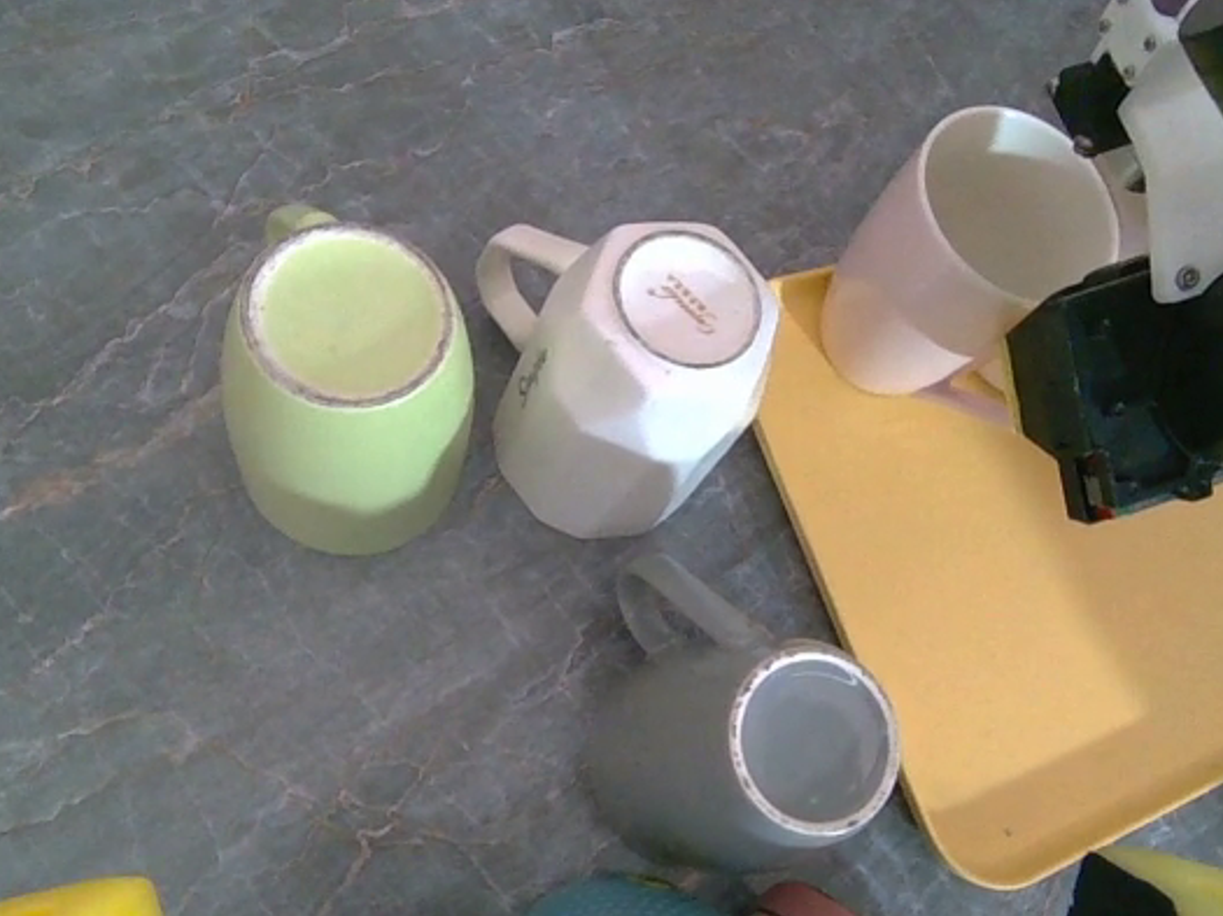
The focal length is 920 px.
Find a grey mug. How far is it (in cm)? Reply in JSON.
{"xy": [744, 749], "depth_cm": 24.8}
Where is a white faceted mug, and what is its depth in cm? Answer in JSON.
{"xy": [637, 388], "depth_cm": 26.4}
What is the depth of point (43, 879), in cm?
28.6
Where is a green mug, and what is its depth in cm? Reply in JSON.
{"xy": [345, 364], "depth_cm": 24.7}
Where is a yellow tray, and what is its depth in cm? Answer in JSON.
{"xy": [1082, 674], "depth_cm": 39.9}
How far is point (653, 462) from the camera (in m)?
0.290
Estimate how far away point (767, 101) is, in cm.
44.2
